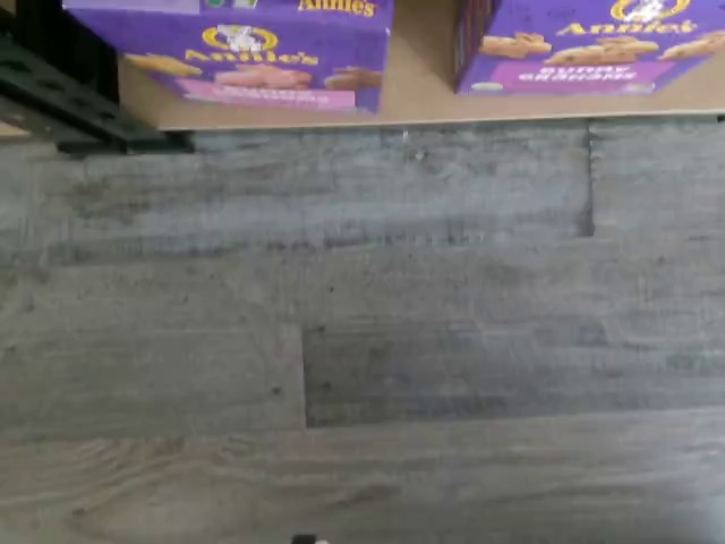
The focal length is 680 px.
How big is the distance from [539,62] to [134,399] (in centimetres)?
40.1

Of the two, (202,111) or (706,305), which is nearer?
(202,111)

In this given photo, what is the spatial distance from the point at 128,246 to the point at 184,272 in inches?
1.95

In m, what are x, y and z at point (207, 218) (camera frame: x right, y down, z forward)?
(-0.134, -0.054, 0.558)

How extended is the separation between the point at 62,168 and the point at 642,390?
0.50 m

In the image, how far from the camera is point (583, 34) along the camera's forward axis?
1.150ft

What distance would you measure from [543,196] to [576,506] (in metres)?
0.25

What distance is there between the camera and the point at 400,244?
21.92 inches

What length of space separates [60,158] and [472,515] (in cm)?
44.3

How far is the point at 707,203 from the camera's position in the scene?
21.85 inches

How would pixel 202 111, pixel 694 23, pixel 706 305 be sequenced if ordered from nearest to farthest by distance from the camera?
pixel 694 23 < pixel 202 111 < pixel 706 305

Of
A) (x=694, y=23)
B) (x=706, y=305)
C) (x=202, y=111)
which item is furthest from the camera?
(x=706, y=305)

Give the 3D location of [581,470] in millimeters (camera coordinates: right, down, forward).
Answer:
(170, 151, 557)

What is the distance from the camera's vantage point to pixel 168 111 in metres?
0.48

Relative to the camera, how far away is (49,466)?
56.2 centimetres

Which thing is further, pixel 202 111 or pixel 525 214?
pixel 525 214

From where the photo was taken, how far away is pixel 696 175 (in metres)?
0.56

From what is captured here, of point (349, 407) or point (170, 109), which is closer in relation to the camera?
point (170, 109)

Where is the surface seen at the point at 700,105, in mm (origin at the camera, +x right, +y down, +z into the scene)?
(232, -126, 487)

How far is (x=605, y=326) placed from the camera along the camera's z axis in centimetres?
55.6

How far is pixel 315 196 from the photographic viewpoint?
1.829 ft

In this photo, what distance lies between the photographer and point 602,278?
556 millimetres

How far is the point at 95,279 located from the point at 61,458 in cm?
14.9
